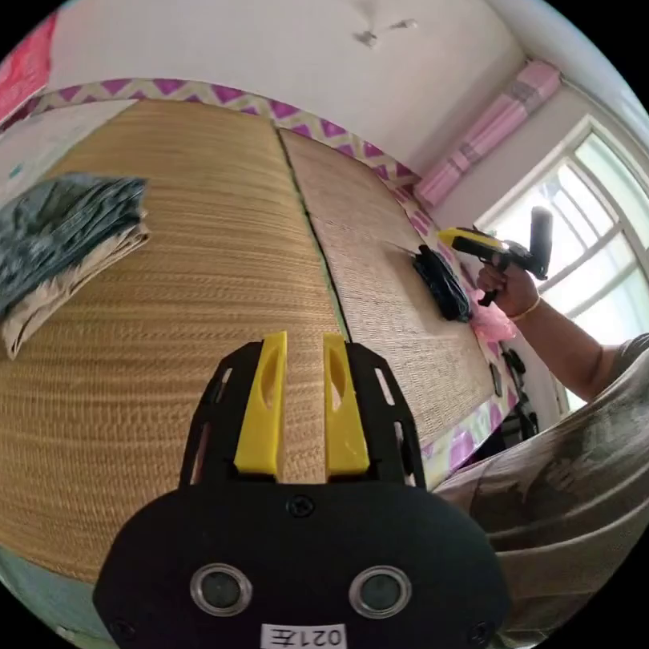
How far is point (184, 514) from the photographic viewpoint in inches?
1.46

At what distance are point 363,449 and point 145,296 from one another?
0.448 meters

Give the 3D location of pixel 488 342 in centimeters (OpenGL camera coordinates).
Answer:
(100.1, -9.9, -117.3)

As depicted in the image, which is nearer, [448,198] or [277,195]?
[277,195]

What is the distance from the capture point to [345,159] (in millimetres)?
1450

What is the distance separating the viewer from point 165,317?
1.129ft

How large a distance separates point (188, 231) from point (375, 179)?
5.229 ft

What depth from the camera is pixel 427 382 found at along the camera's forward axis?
2.108 feet

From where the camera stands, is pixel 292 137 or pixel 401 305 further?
pixel 292 137

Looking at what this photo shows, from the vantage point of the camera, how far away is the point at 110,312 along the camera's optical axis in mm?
286

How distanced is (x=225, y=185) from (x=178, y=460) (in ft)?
2.454

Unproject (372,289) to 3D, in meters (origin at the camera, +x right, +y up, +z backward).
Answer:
(0.153, 0.112, -0.711)

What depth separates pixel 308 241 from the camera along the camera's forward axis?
66.8cm

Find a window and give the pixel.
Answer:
(610,222)

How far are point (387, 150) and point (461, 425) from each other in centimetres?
206.6

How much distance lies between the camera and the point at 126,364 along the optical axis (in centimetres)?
27.2

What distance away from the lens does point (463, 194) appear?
1619mm
